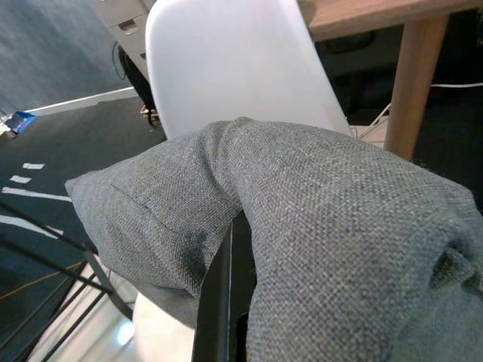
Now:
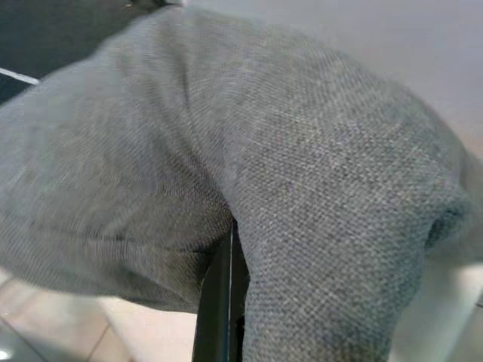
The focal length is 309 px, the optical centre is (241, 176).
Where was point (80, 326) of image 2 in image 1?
out of view
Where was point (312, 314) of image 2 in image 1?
moved
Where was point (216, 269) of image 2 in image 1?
on the gripper
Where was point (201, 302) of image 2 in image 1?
on the gripper
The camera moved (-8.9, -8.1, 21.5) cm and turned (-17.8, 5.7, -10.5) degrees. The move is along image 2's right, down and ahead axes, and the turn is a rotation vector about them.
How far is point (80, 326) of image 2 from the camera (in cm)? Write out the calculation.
In image 1: out of view, so can't triangulate
Depth ≈ 85.0 cm
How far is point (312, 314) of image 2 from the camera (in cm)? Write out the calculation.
In image 1: it moved, so can't triangulate
Depth ≈ 5.5 cm
